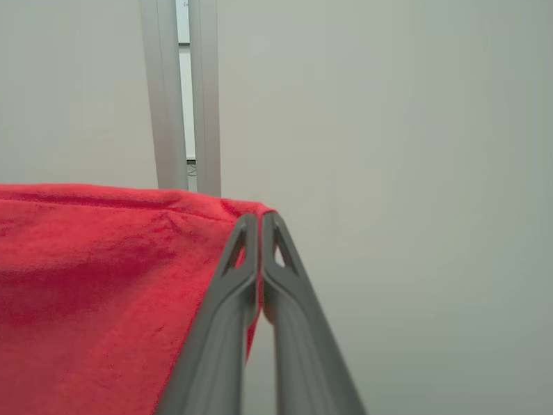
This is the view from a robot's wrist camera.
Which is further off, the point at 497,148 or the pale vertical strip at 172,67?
The point at 497,148
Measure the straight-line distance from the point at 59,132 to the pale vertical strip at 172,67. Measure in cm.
About 16.6 cm
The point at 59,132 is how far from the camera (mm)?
About 406 mm
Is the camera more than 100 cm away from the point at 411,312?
Nope
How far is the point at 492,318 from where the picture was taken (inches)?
About 21.8 in
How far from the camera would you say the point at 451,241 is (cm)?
About 50.0 cm
